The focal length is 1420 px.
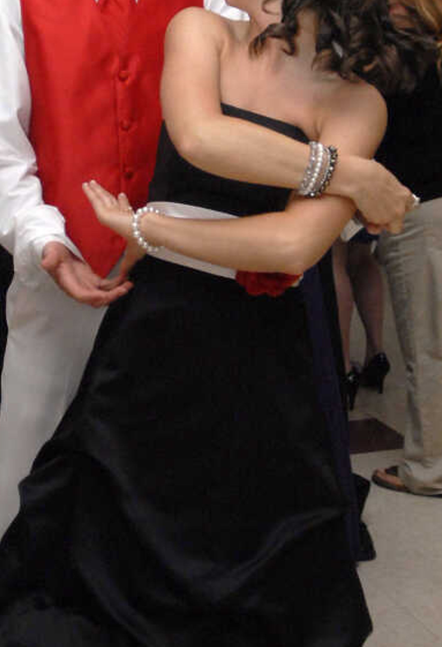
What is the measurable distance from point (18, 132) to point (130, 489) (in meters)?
0.69

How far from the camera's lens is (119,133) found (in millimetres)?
2359

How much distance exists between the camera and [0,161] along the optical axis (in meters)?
2.32

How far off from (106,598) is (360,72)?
801 millimetres

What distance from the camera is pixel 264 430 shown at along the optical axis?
201cm

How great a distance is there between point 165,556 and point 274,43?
2.36 feet

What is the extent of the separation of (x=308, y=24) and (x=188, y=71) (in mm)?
173

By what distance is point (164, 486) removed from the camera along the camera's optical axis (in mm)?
1987

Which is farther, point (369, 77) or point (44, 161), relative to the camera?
point (44, 161)

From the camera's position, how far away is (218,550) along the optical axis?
2.01 m

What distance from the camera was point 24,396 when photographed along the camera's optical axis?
2.39 meters

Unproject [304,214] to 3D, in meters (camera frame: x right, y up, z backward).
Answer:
(0.11, 0.15, -1.92)

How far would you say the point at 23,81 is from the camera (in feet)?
7.68

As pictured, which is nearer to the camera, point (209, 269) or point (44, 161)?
point (209, 269)

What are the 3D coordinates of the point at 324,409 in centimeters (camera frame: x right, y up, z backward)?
(17, -14, -235)

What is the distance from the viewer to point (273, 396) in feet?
6.62

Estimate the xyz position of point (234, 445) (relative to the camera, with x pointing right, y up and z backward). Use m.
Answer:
(0.02, -0.17, -2.00)

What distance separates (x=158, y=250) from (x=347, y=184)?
0.90 ft

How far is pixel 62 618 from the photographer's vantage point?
78.6 inches

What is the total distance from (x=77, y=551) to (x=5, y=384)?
1.67 feet
